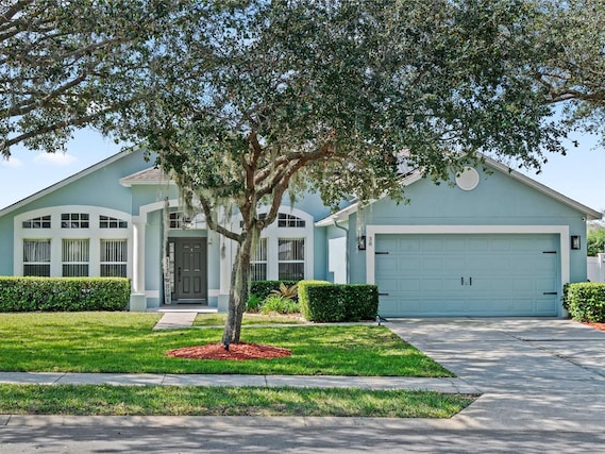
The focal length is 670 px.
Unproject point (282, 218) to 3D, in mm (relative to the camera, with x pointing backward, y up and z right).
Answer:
(-19837, 250, -595)

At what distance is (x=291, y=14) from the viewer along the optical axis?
9.50 metres

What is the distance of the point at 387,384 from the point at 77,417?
395 cm

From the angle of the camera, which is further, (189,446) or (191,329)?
(191,329)

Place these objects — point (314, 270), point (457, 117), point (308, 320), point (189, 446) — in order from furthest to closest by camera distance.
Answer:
point (314, 270), point (308, 320), point (457, 117), point (189, 446)

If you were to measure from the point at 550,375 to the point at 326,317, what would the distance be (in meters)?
6.79

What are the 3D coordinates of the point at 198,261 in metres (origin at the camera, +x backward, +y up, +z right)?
(-20.61, -1.04, -3.19)

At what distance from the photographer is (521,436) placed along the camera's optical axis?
690 centimetres

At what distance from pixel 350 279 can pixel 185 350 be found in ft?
20.8

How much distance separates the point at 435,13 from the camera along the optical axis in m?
9.54

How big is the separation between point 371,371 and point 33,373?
15.5 ft

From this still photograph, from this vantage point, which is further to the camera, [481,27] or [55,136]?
[55,136]

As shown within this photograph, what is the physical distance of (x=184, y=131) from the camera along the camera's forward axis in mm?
10120

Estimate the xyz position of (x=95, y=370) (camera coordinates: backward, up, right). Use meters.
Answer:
(-9.49, -2.03, -2.93)

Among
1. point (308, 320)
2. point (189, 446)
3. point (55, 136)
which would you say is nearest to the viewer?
point (189, 446)

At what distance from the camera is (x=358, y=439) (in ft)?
21.7

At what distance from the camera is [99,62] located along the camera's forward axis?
1004 cm

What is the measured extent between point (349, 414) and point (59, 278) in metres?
13.7

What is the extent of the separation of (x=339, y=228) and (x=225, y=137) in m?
8.22

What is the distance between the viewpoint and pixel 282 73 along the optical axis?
32.7 feet

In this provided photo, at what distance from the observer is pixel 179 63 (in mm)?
9885

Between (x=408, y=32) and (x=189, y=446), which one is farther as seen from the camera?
(x=408, y=32)

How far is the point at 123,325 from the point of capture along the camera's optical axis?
1523 centimetres
